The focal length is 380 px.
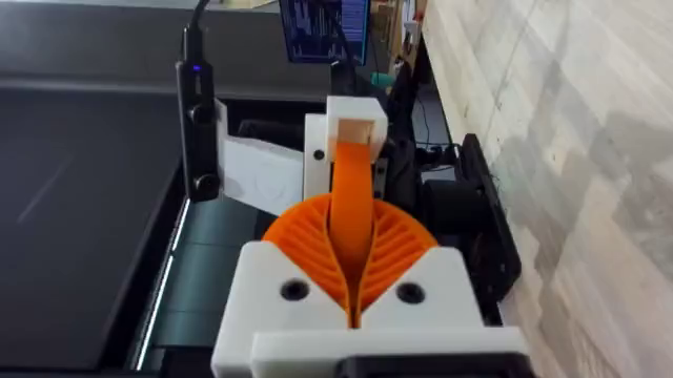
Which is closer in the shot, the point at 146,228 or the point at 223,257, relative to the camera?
the point at 146,228

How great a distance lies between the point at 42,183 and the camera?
6.780 ft

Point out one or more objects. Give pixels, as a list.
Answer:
- holder (352, 120)

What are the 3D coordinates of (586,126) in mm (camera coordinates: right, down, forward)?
(155, -36, 243)

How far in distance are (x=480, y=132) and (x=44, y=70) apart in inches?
113.28

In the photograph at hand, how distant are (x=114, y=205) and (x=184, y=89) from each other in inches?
78.74

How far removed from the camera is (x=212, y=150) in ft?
1.028

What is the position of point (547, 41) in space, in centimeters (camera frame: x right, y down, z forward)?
(15.8, -10.9, 29.4)

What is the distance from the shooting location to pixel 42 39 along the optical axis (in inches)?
89.54

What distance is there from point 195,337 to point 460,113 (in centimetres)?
294.3

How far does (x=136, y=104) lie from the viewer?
229.7 centimetres

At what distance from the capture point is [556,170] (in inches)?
10.72

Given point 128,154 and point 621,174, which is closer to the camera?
point 621,174

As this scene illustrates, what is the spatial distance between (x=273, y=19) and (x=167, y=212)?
1142 millimetres

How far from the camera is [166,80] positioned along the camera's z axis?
2277mm

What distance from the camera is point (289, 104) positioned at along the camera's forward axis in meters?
2.094

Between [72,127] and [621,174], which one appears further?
[72,127]

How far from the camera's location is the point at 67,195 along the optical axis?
202.3 cm
